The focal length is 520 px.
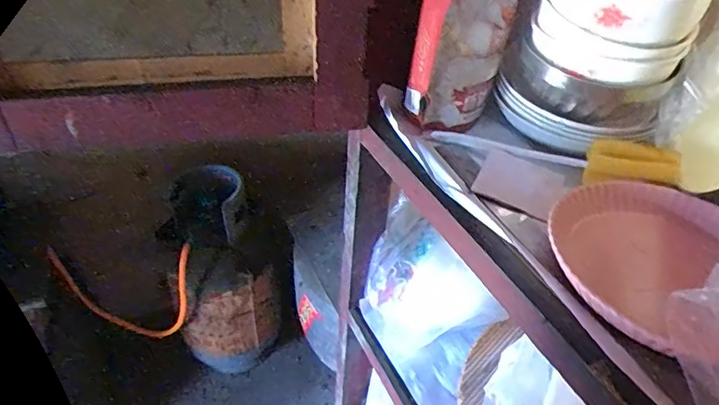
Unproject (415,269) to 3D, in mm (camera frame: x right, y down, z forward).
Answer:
(77, 93, 717)

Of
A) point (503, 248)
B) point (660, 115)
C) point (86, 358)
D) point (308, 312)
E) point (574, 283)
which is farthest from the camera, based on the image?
point (86, 358)

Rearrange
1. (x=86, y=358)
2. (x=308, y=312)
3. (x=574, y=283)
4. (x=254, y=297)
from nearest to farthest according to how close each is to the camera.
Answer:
(x=574, y=283)
(x=308, y=312)
(x=254, y=297)
(x=86, y=358)

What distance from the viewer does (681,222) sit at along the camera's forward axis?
44.6 centimetres

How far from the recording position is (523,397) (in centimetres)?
56.4

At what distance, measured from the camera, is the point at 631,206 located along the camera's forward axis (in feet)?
1.467

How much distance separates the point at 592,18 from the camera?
0.449 metres

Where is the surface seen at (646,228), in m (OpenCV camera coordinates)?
(0.247, 0.022, 0.448)

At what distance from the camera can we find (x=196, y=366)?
1791 millimetres

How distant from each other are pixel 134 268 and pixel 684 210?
1399 millimetres

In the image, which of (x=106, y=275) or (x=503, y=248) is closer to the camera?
(x=503, y=248)

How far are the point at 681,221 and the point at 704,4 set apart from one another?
0.184m

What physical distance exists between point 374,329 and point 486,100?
1.237 ft

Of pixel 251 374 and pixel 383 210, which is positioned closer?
pixel 383 210

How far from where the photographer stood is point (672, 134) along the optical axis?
0.490m

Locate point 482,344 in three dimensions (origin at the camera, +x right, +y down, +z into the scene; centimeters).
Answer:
(17.2, 19.7, 72.5)

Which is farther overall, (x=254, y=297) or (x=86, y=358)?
(x=86, y=358)

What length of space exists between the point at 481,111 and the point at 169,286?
1223mm

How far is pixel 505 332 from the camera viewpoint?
0.724 meters

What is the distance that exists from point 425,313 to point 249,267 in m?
0.898

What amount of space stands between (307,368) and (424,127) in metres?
1.346

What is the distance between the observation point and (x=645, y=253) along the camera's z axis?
0.448 m

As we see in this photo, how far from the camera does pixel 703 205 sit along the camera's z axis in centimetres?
44.9
